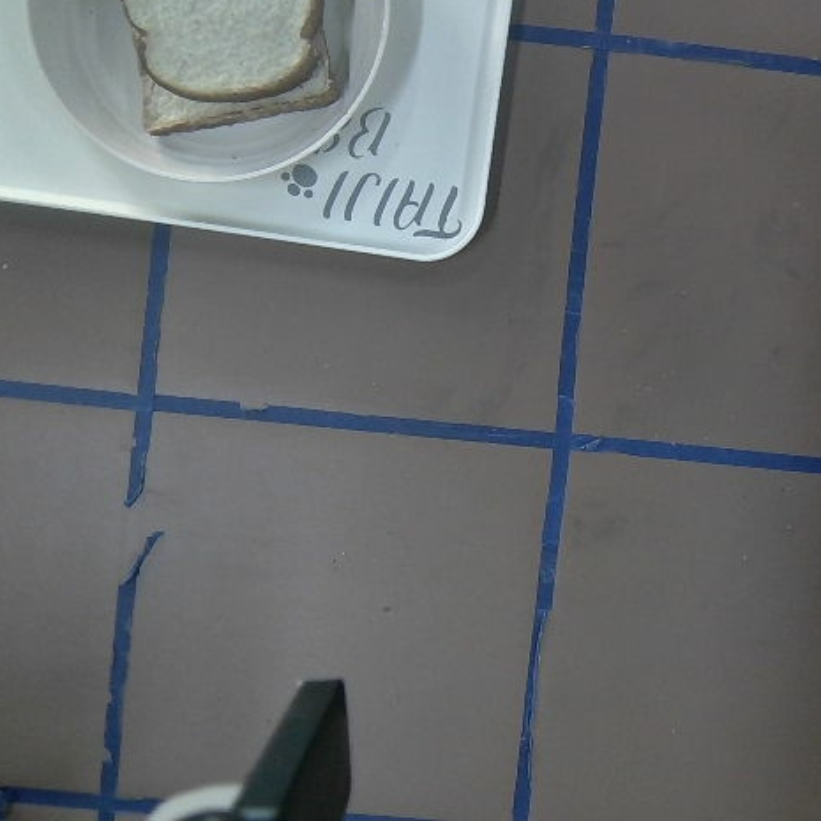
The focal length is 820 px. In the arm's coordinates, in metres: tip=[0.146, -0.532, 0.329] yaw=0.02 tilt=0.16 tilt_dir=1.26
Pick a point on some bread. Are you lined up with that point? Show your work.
Bread: at (219, 36)
Where the gripper would land: (526, 518)
Error right in the picture ≈ -0.159 m
Error up in the picture ≈ 0.266 m
Picture right, in the arm's axes = (cos(yaw), sin(yaw)) = (cos(0.02), sin(0.02)) = (1.000, 0.020)
Picture up, in the arm's axes = (-sin(yaw), cos(yaw)) = (-0.020, 1.000)
Move = error right × picture right + error up × picture up = -0.159 × (1.000, 0.020) + 0.266 × (-0.020, 1.000) = (-0.164, 0.263) m
Target = tip + move = (0.146, -0.532) + (-0.164, 0.263) = (-0.018, -0.269) m
Length of the move = √((-0.164)² + 0.263²) = 0.310 m
Lined up (within 0.02 m)? 0.310 ≥ 0.02, so no
